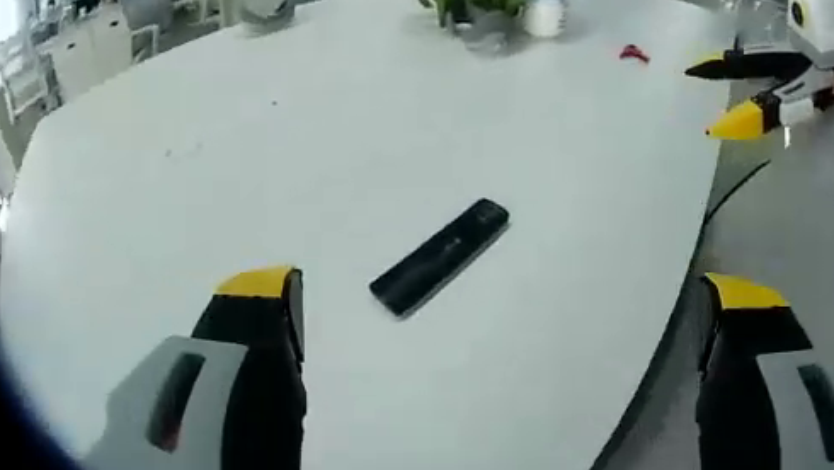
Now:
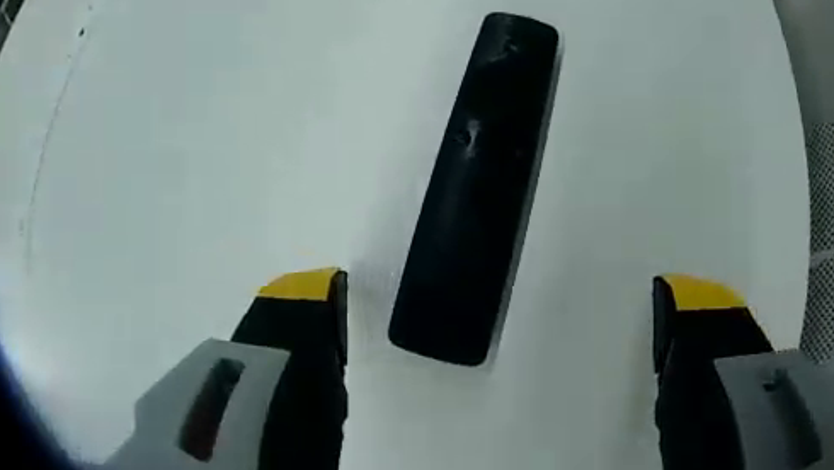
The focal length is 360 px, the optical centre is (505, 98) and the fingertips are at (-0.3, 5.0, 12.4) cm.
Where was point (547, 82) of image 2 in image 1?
[491, 233]
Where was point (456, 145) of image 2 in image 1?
[444, 243]
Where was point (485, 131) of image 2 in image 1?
[461, 243]
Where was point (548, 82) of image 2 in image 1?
[492, 233]
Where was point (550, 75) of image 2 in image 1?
[495, 231]
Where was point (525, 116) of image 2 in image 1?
[474, 242]
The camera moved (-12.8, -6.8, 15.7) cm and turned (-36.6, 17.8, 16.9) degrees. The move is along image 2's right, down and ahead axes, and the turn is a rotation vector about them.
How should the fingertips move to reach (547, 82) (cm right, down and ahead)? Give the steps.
Same point in image 1: (491, 233)
Lens distortion: small
Corrected for the turn = (491, 233) rotated by (36.6, -17.8, -16.9) degrees = (380, 13)
Shift in x = 380 − 547 = -167 px
Pixels from centre = 380 − 505 = -125 px
Depth = (focal length × move right − pixels from centre × move ahead) / shift = (360 × (-12.8) − (-125) × 15.7) / (-167) = (-4608 − (-1962.5)) / (-167) = -2645.5 / (-167) = 15.8 cm
Right of the camera = (x − centre x) × depth / focal length = (547 − 505) × 15.8 / 360 = 1.8 cm
Down from the camera = (y − centre y) × depth / focal length = (82 − 98) × 15.8 / 360 = -0.7 cm
From the fingertips = (right, down, depth) − fingertips = (1.8, -0.7, 15.8) − (-0.3, 5.0, 12.4) = (2.1, -5.7, 3.4) cm
Between the fingers? no
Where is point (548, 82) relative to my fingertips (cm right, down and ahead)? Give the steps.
Same point in image 1: (492, 233)
Lens distortion: small
Corrected for the turn = (492, 233) rotated by (36.6, -17.8, -16.9) degrees = (381, 12)
Shift in x = 381 − 548 = -167 px
Pixels from centre = 381 − 505 = -124 px
Depth = (focal length × move right − pixels from centre × move ahead) / shift = (360 × (-12.8) − (-124) × 15.7) / (-167) = (-4608 − (-1946.8)) / (-167) = -2661.2 / (-167) = 15.9 cm
Right of the camera = (x − centre x) × depth / focal length = (548 − 505) × 15.9 / 360 = 1.9 cm
Down from the camera = (y − centre y) × depth / focal length = (82 − 98) × 15.9 / 360 = -0.7 cm
From the fingertips = (right, down, depth) − fingertips = (1.9, -0.7, 15.9) − (-0.3, 5.0, 12.4) = (2.2, -5.7, 3.5) cm
Between the fingers? no
